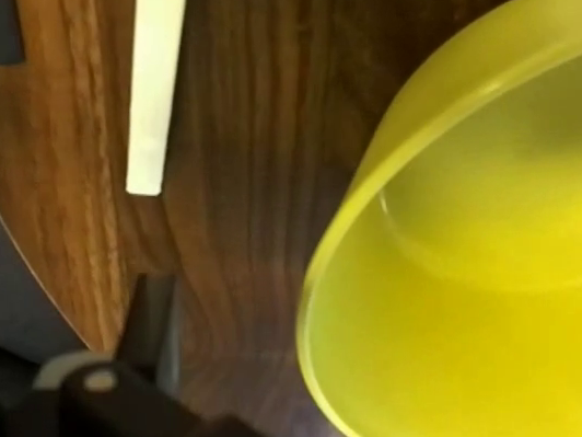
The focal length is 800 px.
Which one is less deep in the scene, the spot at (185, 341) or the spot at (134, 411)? The spot at (134, 411).
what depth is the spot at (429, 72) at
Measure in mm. Approximately 198 mm.
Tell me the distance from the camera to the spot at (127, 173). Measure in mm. Approximately 240 mm.
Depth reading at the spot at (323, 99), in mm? Approximately 231 mm.
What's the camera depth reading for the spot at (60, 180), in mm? Approximately 244 mm.
